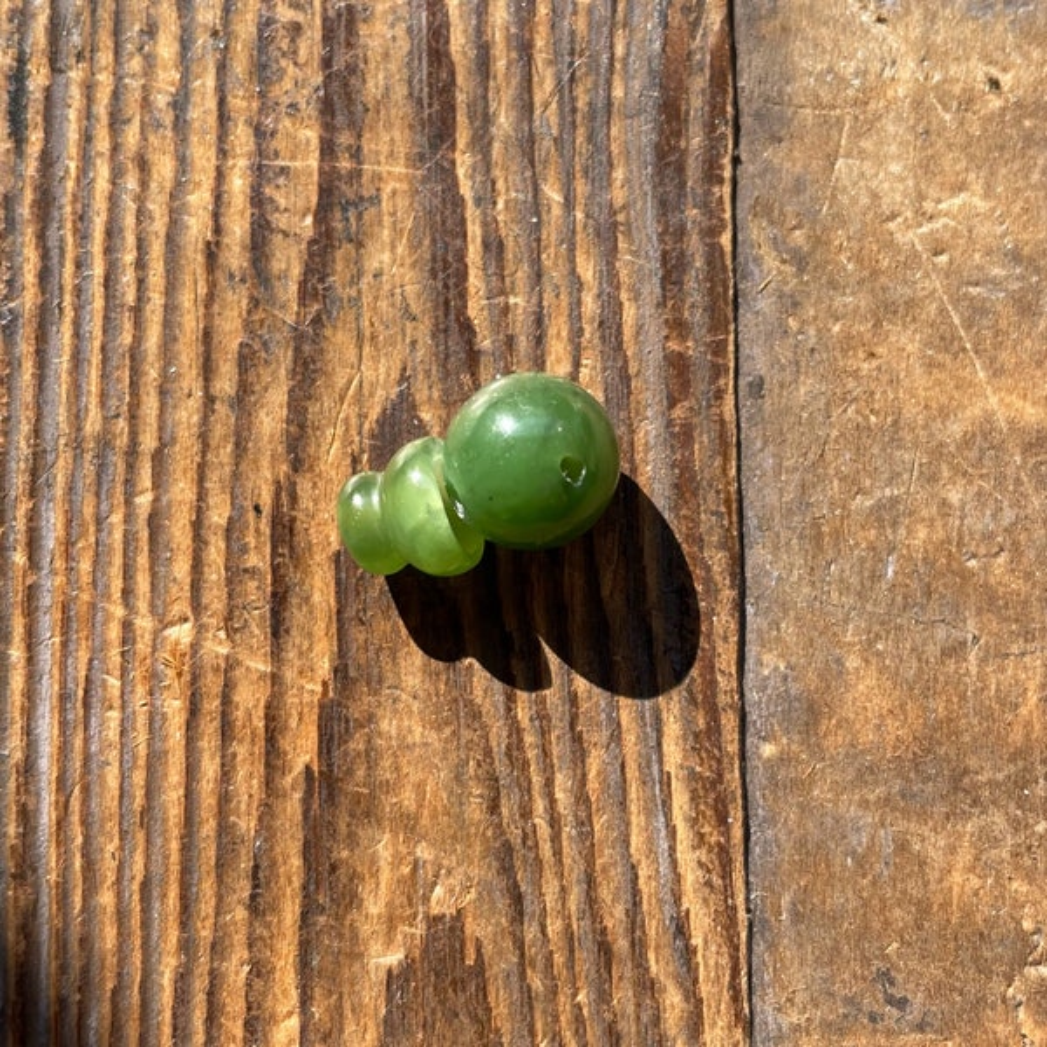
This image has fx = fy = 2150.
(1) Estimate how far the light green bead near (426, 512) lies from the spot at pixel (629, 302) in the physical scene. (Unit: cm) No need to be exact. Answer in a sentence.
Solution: From the spot at pixel (629, 302) to the light green bead near (426, 512) it is 2 cm.
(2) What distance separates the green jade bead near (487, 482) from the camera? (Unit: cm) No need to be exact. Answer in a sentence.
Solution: The estimated depth of the green jade bead near (487, 482) from the camera is 14 cm.
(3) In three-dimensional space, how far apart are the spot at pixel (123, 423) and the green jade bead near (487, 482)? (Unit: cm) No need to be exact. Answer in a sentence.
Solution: Going straight from the spot at pixel (123, 423) to the green jade bead near (487, 482) covers 3 cm.
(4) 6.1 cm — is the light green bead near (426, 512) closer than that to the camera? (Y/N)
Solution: N
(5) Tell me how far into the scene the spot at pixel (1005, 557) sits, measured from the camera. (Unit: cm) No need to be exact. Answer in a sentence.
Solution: From where the picture was taken, the spot at pixel (1005, 557) is about 15 cm away.
